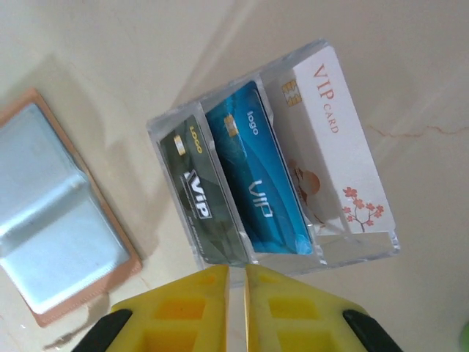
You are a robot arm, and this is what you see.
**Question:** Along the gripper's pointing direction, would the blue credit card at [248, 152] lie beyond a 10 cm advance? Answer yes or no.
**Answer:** No

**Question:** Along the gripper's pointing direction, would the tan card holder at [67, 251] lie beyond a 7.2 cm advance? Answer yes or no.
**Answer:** Yes

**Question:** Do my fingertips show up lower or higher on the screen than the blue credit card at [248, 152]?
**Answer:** Lower

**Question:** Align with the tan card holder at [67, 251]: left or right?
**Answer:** Left

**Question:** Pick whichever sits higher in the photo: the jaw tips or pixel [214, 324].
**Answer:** The jaw tips

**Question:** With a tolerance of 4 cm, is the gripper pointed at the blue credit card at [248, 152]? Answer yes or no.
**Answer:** Yes

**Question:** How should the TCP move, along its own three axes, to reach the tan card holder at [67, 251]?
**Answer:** 12.5 cm left, 7.3 cm down and 9.4 cm forward

